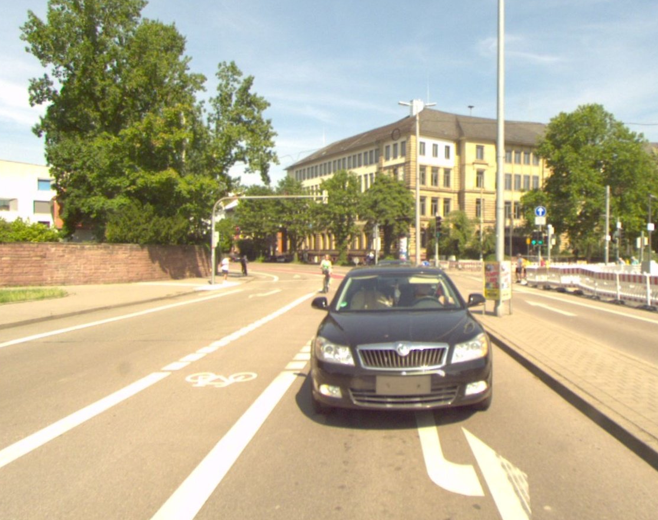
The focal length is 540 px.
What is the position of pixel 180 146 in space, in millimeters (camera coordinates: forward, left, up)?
(34437, 8921, 7033)

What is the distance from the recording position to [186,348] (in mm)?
10569

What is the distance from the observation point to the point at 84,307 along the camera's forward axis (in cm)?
1882

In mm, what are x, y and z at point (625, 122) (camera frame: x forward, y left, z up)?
(62431, -36702, 16777)

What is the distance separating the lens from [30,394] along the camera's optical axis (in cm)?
732

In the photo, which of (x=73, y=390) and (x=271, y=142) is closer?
(x=73, y=390)

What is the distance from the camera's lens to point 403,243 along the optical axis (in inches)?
2729

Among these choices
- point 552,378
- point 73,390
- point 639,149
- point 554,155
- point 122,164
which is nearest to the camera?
point 552,378

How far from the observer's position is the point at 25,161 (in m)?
83.1

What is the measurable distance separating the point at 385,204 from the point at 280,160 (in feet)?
108

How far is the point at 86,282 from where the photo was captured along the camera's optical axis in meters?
30.5

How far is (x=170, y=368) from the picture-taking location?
869cm

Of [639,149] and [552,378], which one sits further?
[639,149]

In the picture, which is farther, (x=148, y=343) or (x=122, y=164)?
(x=122, y=164)

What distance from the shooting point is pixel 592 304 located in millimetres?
18151

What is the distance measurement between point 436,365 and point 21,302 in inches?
712

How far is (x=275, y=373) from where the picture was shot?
7980 mm

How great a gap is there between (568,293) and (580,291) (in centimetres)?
151

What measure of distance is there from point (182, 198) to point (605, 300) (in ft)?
88.1

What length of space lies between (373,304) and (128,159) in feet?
107

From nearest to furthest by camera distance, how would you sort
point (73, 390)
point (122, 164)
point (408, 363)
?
point (408, 363) < point (73, 390) < point (122, 164)

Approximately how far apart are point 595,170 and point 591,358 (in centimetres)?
6433

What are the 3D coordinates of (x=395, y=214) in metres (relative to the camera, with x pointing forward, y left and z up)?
(67.46, -9.02, 5.82)
